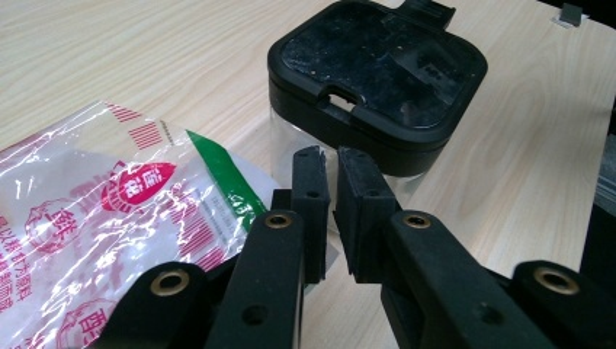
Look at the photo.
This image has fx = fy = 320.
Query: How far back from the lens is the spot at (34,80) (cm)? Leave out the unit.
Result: 22.1
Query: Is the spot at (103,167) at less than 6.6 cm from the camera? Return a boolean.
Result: false
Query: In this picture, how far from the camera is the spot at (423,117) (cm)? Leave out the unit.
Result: 10.6
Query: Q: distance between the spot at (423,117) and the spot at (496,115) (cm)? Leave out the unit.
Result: 17.8
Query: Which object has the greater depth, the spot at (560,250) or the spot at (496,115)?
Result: spot at (496,115)
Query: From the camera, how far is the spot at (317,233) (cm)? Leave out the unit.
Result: 8.0
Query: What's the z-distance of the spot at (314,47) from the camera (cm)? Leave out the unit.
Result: 12.2
